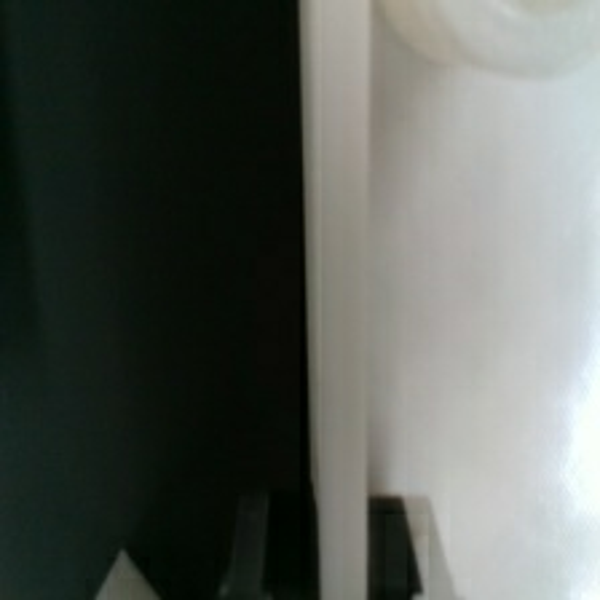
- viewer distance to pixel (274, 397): 12 centimetres
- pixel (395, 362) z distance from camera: 12 centimetres
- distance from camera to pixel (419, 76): 11 centimetres
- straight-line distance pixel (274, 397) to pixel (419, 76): 6 centimetres
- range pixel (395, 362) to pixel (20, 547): 11 centimetres
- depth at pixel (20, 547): 12 centimetres
